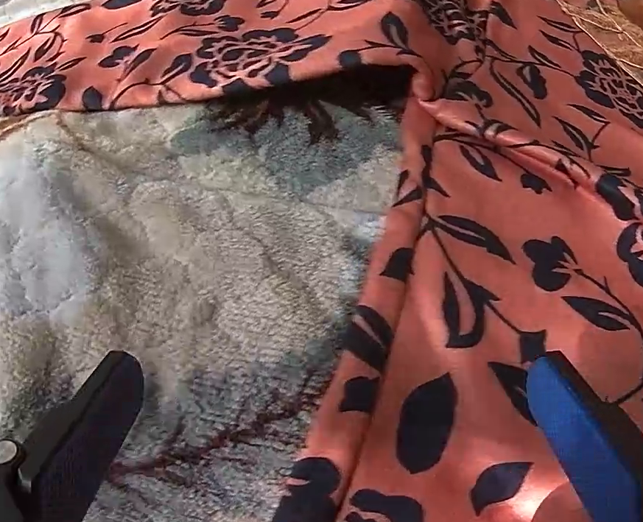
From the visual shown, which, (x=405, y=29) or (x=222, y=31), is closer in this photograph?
(x=405, y=29)

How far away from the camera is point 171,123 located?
0.659ft

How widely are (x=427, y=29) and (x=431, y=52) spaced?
0.063ft

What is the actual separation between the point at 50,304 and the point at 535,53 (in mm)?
290

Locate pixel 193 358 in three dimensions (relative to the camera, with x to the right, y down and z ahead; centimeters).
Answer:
(-4.3, 3.3, 14.5)

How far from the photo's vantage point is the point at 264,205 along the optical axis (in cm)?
17.6

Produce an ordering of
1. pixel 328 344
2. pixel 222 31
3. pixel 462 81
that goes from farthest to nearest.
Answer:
1. pixel 222 31
2. pixel 462 81
3. pixel 328 344

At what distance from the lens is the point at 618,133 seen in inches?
7.95

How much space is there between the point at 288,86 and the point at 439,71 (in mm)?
75

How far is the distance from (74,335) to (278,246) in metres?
0.083

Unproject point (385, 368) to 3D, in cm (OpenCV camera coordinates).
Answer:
(2.0, 3.5, 14.1)

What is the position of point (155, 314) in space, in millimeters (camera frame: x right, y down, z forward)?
(-59, 19, 152)

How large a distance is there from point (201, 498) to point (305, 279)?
8.4 cm

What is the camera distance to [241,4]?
248 millimetres

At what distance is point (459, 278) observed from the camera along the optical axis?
153 millimetres

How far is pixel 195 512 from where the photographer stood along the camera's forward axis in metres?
0.121

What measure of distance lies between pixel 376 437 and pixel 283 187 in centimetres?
10.5

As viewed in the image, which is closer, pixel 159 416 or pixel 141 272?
pixel 159 416

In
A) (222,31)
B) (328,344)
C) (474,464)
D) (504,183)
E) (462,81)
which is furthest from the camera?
(222,31)

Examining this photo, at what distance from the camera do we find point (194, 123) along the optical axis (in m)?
0.200

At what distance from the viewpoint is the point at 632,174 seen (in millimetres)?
188

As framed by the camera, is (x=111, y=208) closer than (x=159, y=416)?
No

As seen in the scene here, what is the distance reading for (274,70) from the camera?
0.184m
